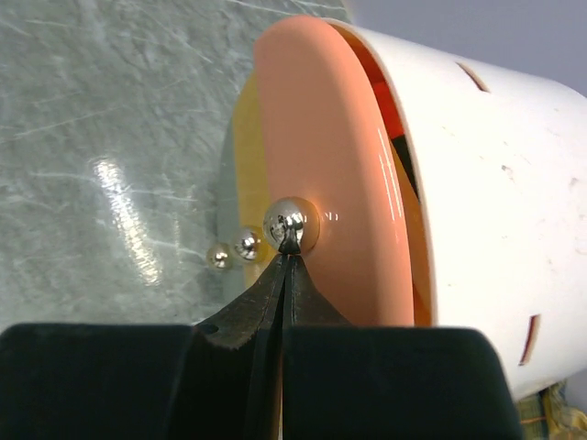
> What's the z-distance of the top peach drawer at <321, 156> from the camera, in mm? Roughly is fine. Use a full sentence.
Measured from the camera, the top peach drawer at <321, 156> is 140 mm away.
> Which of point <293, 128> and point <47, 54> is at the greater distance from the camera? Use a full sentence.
Of point <293, 128> and point <47, 54>, the one with the larger depth is point <47, 54>.
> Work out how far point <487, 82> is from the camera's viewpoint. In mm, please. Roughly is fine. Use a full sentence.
The z-distance from the camera to point <487, 82> is 156 mm.
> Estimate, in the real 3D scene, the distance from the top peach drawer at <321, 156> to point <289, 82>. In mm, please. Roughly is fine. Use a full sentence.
In the real scene, the top peach drawer at <321, 156> and point <289, 82> are separated by 42 mm, point to point.
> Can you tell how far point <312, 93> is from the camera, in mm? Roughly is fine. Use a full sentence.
Point <312, 93> sits 143 mm from the camera.
